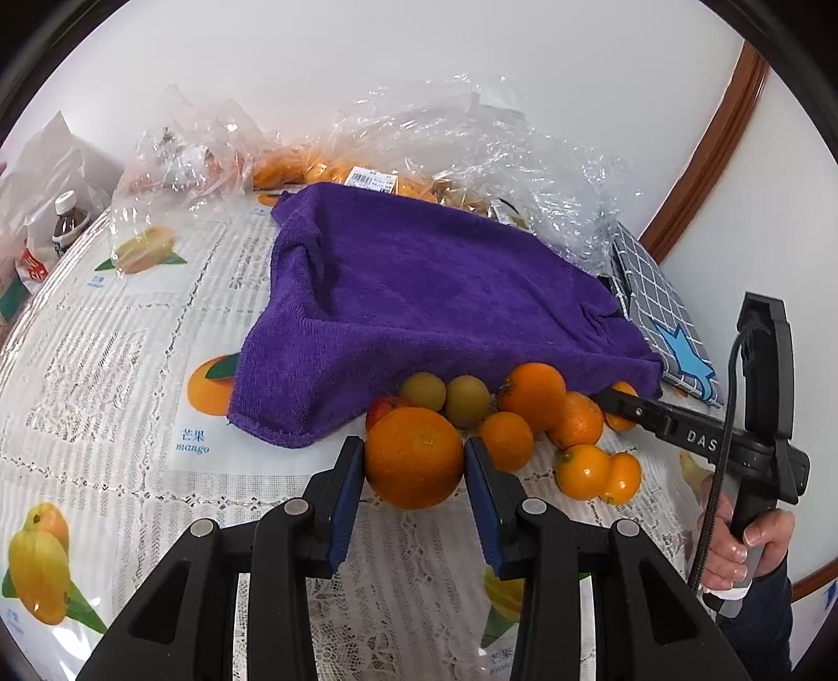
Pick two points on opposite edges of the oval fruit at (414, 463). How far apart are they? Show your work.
True span ≈ 3.8 cm
Opposite edges: (414, 407), (414, 508)
Apparent span = 508 - 407 = 101 px
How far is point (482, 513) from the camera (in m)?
0.085
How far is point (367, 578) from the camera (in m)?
0.111
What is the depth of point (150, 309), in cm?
15.5
